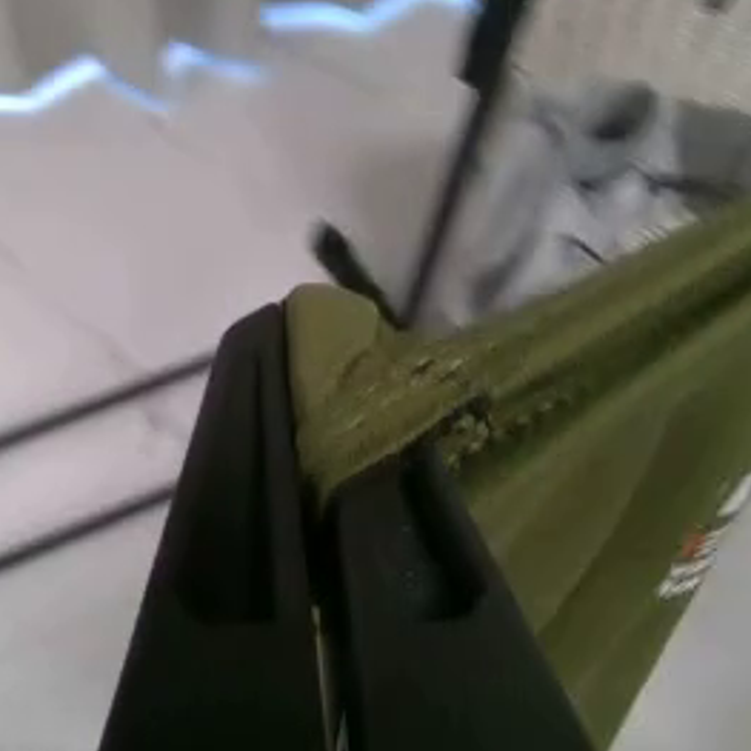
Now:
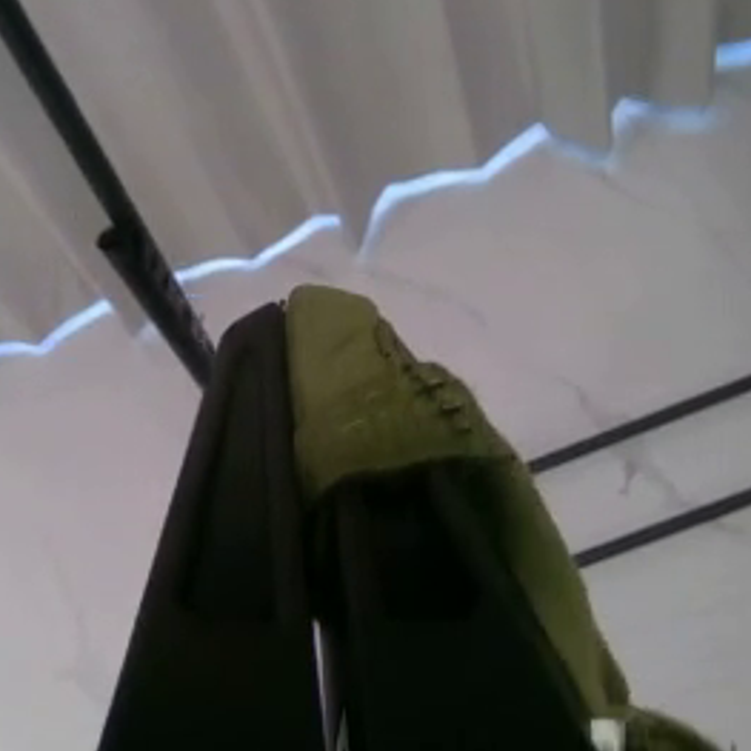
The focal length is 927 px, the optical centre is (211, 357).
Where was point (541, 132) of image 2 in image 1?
[93, 65]
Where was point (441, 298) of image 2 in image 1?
out of view
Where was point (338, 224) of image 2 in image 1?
out of view
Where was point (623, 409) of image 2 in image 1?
[151, 362]
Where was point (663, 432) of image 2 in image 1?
[188, 387]
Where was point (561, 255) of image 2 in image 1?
[102, 197]
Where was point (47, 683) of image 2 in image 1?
out of view
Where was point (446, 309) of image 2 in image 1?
out of view
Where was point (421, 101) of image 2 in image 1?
out of view
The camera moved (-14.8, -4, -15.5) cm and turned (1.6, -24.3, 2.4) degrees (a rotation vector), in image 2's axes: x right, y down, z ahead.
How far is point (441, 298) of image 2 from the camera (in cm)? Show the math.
In image 1: out of view, so can't triangulate
Depth ≈ 147.1 cm
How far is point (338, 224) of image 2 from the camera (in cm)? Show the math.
In image 1: out of view, so can't triangulate
Depth ≈ 160.0 cm
